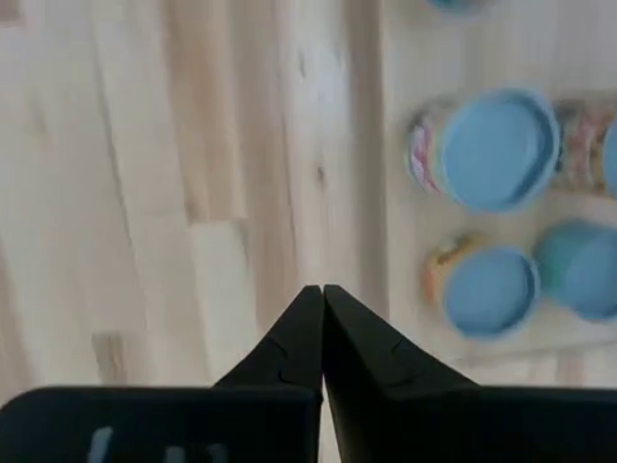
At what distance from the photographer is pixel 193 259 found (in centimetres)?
31.3

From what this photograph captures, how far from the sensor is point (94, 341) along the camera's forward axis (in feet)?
1.039

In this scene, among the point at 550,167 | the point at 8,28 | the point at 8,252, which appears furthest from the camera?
the point at 8,252

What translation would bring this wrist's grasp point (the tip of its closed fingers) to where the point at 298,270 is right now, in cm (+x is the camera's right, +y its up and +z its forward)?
(-1.1, -1.2, 21.9)

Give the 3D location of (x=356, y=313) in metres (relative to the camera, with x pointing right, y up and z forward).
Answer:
(0.010, -0.017, 0.087)

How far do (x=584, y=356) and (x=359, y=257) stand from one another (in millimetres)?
233

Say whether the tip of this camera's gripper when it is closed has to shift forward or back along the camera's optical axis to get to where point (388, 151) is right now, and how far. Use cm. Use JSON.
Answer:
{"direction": "forward", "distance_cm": 16.5}

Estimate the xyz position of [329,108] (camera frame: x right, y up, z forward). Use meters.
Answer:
(0.015, 0.088, 0.302)

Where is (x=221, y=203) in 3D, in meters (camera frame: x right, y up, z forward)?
(-0.065, 0.020, 0.307)

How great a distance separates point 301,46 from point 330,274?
16.9cm

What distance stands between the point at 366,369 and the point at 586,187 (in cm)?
24.0

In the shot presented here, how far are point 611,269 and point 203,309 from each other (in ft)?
0.952

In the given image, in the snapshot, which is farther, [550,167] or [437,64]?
[437,64]

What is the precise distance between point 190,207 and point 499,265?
21.4cm

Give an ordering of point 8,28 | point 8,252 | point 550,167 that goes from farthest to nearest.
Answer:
1. point 8,252
2. point 8,28
3. point 550,167

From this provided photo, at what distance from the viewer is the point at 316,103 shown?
30.0 centimetres

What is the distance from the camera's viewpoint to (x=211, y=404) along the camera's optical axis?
0.110ft

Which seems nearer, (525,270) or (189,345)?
(525,270)

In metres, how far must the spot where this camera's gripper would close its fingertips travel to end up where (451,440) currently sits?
0.070

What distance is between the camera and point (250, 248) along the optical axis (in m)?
0.318

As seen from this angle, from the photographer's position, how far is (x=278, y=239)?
320 millimetres

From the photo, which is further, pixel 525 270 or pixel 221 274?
pixel 221 274

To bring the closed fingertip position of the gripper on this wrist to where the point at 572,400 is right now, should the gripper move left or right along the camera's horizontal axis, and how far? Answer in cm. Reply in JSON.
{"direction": "right", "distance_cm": 1.8}

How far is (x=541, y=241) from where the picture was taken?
12.16 inches

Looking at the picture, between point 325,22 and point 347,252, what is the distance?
167mm

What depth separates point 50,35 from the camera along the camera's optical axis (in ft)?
0.860

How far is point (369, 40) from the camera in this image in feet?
0.967
